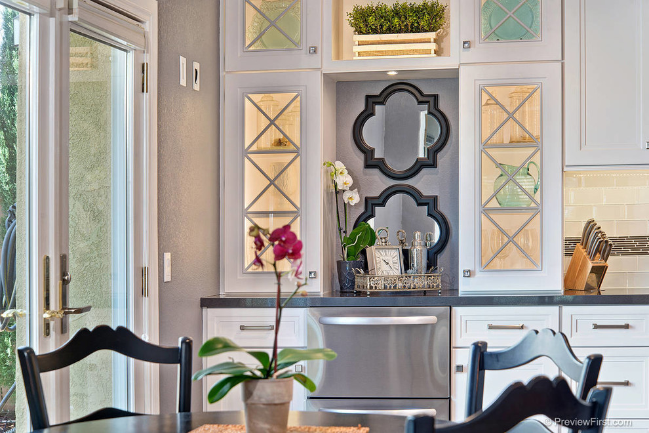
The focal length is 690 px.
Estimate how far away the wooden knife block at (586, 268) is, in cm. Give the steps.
Opposite edges: (581, 245), (564, 289)
Real span across the line of sight ≈ 23.2 cm
Apparent span = √((581 − 564)² + (289 − 245)²) = 47 px
Distance = focal length × real span ÷ apparent span = 690 × 23.2 ÷ 47 = 340.6 cm
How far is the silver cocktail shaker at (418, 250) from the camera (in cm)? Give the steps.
Opposite edges: (419, 230), (417, 274)
Real span across the line of sight ≈ 22.4 cm
Apparent span = √((419 − 417)² + (274 − 230)²) = 44 px
Distance = focal length × real span ÷ apparent span = 690 × 22.4 ÷ 44 = 351.3 cm
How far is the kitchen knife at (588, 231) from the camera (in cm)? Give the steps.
Opposite edges: (593, 218), (582, 246)
Real span across the line of sight ≈ 15.3 cm
Apparent span = √((593 − 582)² + (246 − 218)²) = 30 px
Distance = focal length × real span ÷ apparent span = 690 × 15.3 ÷ 30 = 351.9 cm
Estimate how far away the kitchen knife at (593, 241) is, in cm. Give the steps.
Opposite edges: (597, 226), (591, 259)
Real span across the line of sight ≈ 16.8 cm
Apparent span = √((597 − 591)² + (259 − 226)²) = 34 px
Distance = focal length × real span ÷ apparent span = 690 × 16.8 ÷ 34 = 340.9 cm
